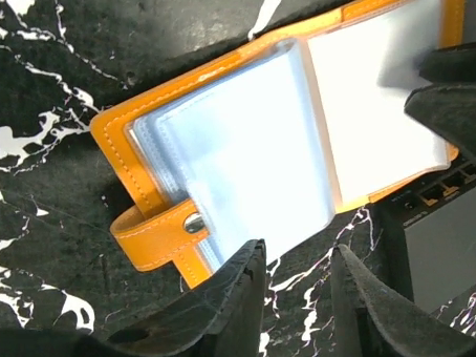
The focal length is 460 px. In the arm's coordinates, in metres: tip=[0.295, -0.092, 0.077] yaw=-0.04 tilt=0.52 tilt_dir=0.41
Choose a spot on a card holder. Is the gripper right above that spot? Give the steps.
Card holder: pixel (161, 232)
Spot straight below the gripper: (240, 174)
Gap right in the picture ≈ -0.037 m
Gap up in the picture ≈ -0.009 m
Picture right, in the arm's axes = (cos(yaw), sin(yaw)) = (cos(-0.04), sin(-0.04)) = (0.999, -0.040)
Picture up, in the arm's axes = (-sin(yaw), cos(yaw)) = (0.040, 0.999)
Move = gap right × picture right + gap up × picture up = -0.037 × (0.999, -0.040) + (-0.009) × (0.040, 0.999) = (-0.037, -0.008) m
Goal = tip + move = (0.295, -0.092) + (-0.037, -0.008) = (0.258, -0.100) m
Length of the move = √((-0.037)² + (-0.008)²) = 0.038 m
Lined up (within 0.02 m)? 0.038 ≥ 0.02, so no
